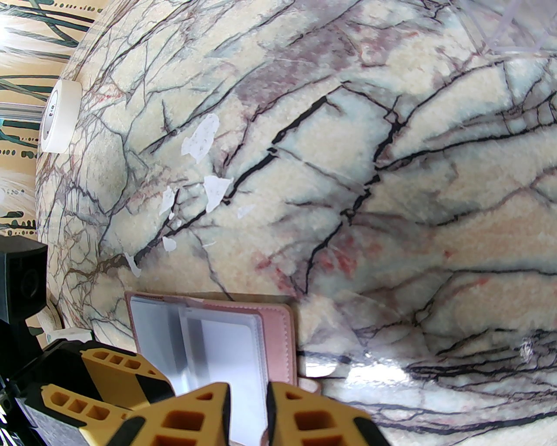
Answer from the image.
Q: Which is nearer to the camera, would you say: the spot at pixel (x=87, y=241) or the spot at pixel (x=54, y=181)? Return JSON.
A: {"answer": "spot at pixel (x=87, y=241)"}
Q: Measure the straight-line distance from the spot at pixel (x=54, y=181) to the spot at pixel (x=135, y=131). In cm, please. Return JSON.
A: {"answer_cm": 30.6}
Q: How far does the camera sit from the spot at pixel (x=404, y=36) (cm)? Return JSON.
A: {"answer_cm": 9.6}
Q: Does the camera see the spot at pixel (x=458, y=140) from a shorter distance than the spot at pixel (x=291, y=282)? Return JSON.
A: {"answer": true}
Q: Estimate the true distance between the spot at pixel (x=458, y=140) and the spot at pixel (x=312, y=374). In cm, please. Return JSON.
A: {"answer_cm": 12.7}
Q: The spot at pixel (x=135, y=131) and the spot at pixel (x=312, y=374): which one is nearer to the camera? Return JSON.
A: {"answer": "spot at pixel (x=312, y=374)"}
